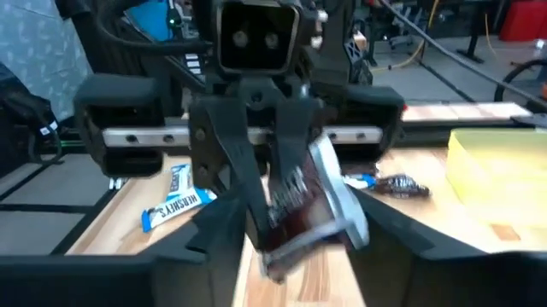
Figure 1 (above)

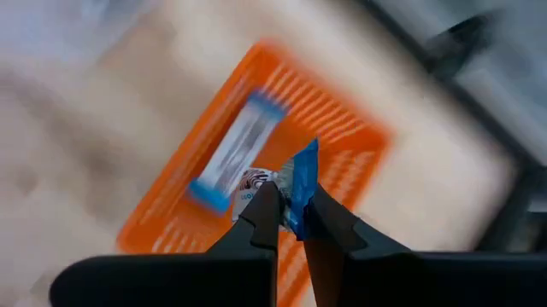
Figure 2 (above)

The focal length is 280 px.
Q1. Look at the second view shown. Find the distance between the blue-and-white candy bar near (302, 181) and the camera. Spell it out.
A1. Eight centimetres

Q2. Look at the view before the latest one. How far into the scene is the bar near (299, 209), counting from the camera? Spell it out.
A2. Nine centimetres

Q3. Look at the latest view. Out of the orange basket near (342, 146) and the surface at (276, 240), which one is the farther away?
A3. The orange basket near (342, 146)

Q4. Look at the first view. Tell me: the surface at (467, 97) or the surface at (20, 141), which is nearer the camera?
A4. The surface at (20, 141)

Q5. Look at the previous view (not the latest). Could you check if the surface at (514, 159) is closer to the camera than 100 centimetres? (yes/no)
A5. Yes

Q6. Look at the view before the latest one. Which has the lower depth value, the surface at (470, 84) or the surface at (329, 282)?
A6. The surface at (329, 282)

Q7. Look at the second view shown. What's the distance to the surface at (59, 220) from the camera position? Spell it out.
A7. Twenty centimetres

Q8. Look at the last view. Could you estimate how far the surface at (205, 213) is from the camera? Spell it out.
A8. Twenty-one centimetres

